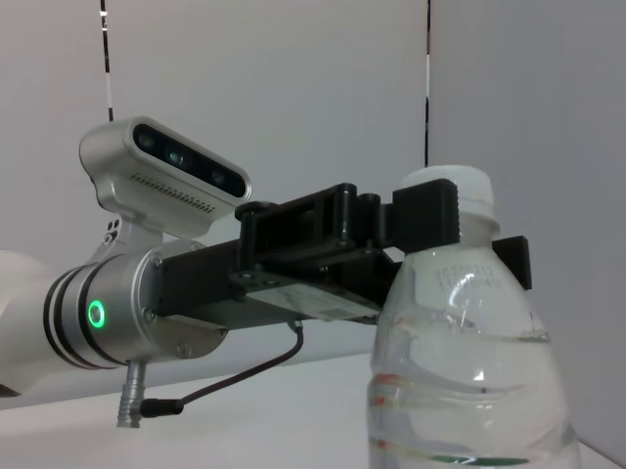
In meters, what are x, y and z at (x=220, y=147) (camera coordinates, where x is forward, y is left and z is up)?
(0.733, 0.122, 0.110)

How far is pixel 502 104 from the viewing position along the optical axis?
26.19 inches

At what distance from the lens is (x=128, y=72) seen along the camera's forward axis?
27.08 inches

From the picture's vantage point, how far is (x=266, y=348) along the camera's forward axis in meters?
0.802

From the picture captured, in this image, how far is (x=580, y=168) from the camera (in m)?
0.568

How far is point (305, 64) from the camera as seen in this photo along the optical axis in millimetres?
745

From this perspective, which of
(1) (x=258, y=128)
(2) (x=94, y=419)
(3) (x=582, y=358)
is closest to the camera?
(3) (x=582, y=358)

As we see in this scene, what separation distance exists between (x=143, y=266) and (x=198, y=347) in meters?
0.049

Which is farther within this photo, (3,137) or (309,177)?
(309,177)

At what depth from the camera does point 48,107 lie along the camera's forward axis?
67.1 centimetres

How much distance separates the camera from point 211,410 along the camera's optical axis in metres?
0.677

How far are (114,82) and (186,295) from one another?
0.514 metres

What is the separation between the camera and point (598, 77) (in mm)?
541

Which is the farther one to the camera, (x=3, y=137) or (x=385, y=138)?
(x=385, y=138)

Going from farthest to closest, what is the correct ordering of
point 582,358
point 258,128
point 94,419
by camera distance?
point 258,128 → point 94,419 → point 582,358

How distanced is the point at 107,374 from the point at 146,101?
0.339 metres

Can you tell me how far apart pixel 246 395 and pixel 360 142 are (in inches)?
13.97

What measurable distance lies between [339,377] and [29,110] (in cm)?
48.7

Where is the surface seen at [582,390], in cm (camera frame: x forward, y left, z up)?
(59.0, -25.9, -15.2)

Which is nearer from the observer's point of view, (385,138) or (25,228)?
(25,228)

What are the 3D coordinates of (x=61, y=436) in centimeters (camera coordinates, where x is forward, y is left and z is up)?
(62.5, 27.0, -21.0)

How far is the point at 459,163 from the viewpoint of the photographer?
749mm

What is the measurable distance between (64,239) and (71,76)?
7.38 inches
